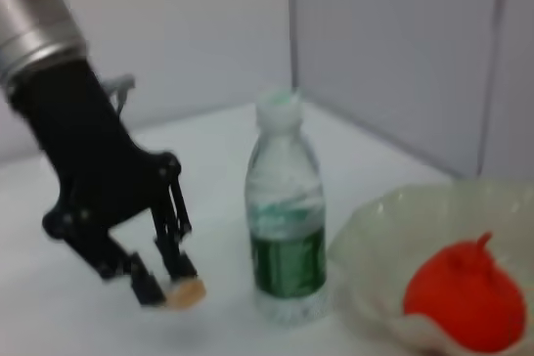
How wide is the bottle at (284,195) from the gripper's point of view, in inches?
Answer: 2.3 in, roughly.
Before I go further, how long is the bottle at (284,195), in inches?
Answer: I'd guess 7.2 in.
